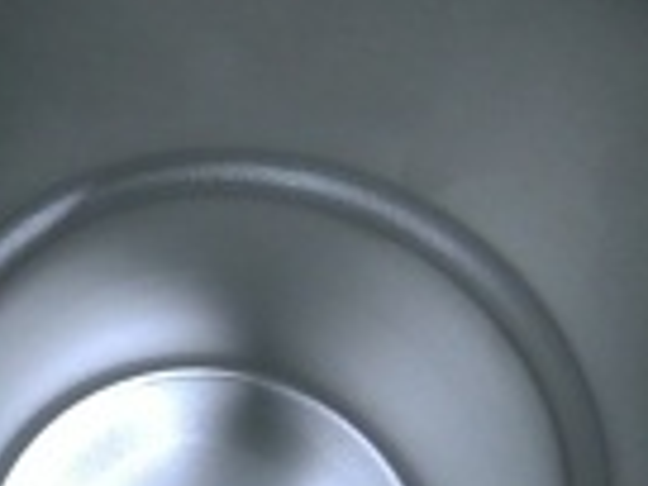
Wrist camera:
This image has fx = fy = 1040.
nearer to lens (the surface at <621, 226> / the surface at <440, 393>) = the surface at <621, 226>
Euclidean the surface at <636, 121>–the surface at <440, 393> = 3.8 centimeters
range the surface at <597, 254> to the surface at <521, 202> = 0.9 centimeters
